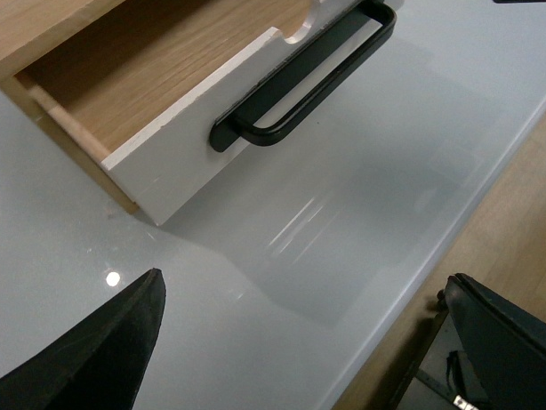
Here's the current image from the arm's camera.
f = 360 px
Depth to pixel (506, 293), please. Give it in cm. 120.5 centimetres
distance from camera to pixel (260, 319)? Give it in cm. 34.5 centimetres
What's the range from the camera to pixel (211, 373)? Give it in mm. 324 millimetres
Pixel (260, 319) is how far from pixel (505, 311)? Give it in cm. 28.7 centimetres
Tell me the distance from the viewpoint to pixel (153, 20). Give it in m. 0.337 metres
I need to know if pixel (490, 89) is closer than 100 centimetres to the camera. Yes
